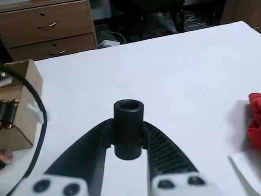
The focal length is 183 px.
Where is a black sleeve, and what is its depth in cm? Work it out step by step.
Location: (128, 118)
Endpoints: (114, 130), (143, 130)
Size in pixels = 143 − 114 = 29 px
Actual size ≈ 2.0 cm
Depth = focal length × actual size / size in pixels = 183 × 2.0 / 29 = 12.6 cm
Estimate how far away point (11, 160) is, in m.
0.244
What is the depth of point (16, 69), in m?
0.357
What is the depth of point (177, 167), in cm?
8.7
